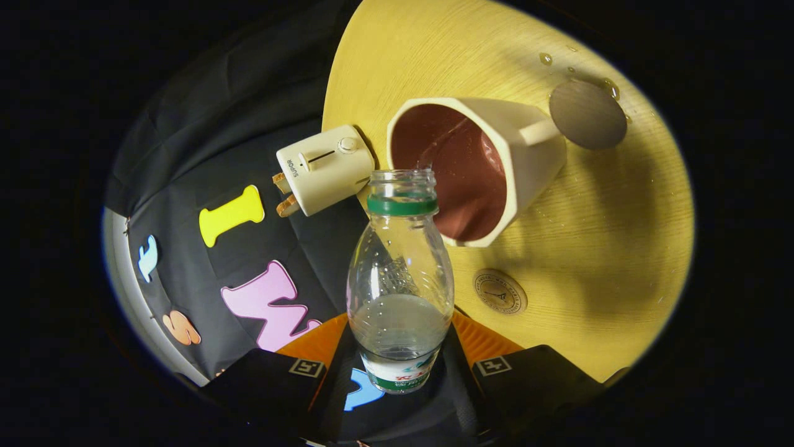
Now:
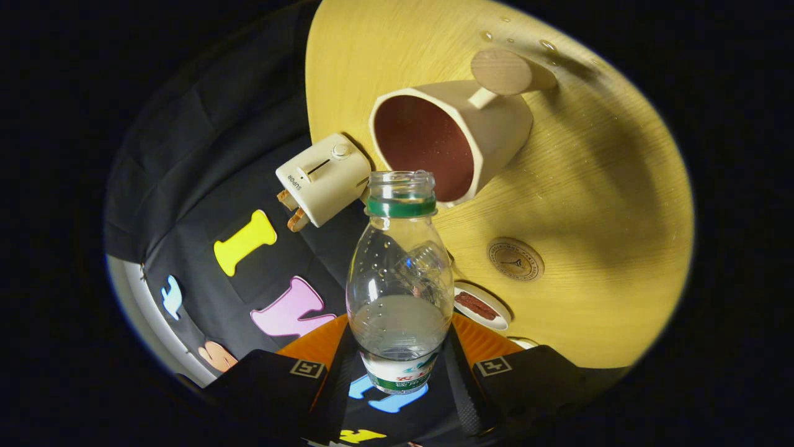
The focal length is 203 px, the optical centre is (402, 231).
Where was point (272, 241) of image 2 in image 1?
[258, 219]
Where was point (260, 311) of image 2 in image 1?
[232, 289]
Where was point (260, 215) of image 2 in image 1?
[252, 191]
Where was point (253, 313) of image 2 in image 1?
[224, 289]
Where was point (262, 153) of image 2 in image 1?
[271, 130]
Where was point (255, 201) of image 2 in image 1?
[250, 176]
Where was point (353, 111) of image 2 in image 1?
[372, 106]
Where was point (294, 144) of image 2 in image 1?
[304, 126]
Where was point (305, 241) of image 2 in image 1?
[291, 226]
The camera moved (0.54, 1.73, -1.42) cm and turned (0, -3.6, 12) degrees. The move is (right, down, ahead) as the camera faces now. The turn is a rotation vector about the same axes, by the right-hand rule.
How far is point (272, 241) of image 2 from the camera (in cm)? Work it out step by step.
Same point in image 1: (258, 219)
Lens distortion: too large to triangulate
Depth: about 62.3 cm
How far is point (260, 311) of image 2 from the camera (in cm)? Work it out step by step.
Same point in image 1: (232, 289)
Lens distortion: too large to triangulate
Depth: about 53.8 cm
